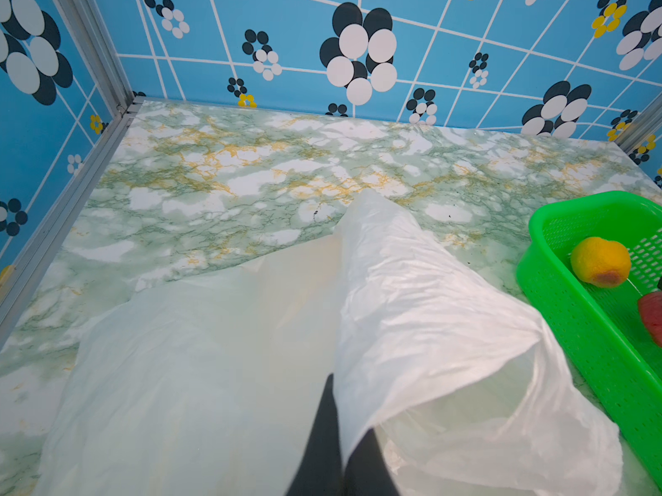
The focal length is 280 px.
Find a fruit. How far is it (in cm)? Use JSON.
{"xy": [600, 258], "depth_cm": 39.3}
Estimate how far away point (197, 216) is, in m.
0.400
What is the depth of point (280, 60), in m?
0.540
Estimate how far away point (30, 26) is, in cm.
38.1
